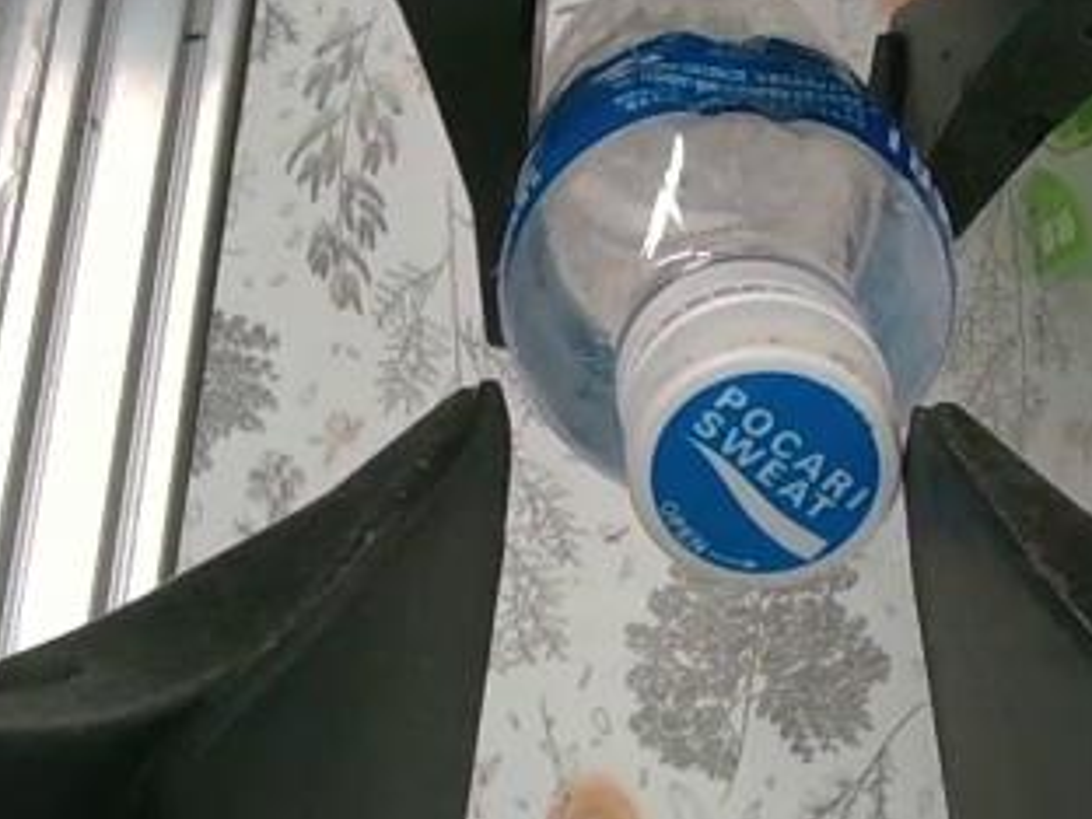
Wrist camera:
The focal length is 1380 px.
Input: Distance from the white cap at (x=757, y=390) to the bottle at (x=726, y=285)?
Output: about 1.6 cm
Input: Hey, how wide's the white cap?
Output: about 2.8 cm
